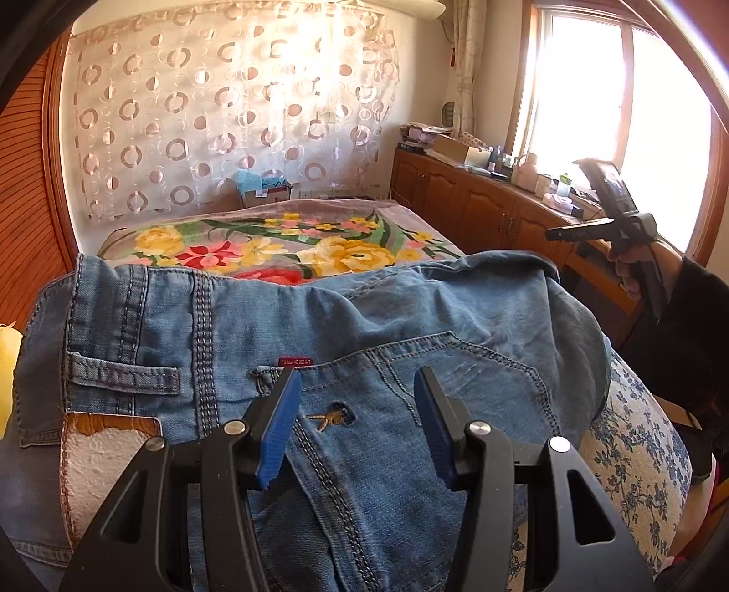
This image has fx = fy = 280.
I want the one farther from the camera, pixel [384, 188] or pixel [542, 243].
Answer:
Pixel [384, 188].
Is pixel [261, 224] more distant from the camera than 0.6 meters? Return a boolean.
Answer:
True
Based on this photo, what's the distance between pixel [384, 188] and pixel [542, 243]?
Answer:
1.29 meters.
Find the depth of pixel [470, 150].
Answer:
1.41 meters.
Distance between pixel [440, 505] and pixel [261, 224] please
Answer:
1.08 meters.
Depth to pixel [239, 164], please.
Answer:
1.53 meters.
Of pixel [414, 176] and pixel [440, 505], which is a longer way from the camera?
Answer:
Pixel [414, 176].
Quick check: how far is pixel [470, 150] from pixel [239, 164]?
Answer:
1.44 meters.
